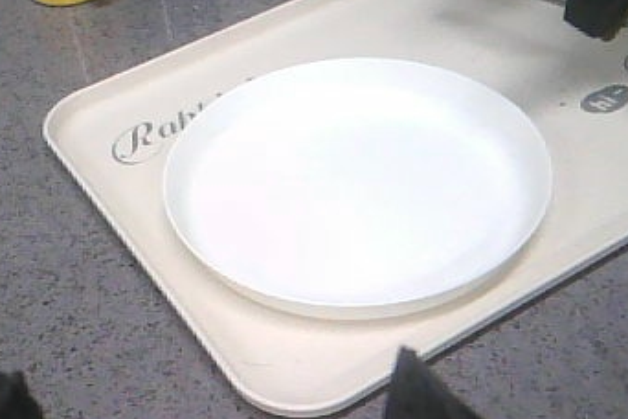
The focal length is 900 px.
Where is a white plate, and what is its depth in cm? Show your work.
Position in the image: (347, 190)
Opposite edges: (164, 188), (549, 188)
Apparent size = 549 − 164 = 385 px
Actual size ≈ 18.1 cm
Depth = focal length × actual size / apparent size = 900 × 18.1 / 385 = 42.3 cm
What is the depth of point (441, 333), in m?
0.374
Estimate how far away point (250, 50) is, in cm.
55.2
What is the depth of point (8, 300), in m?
0.423
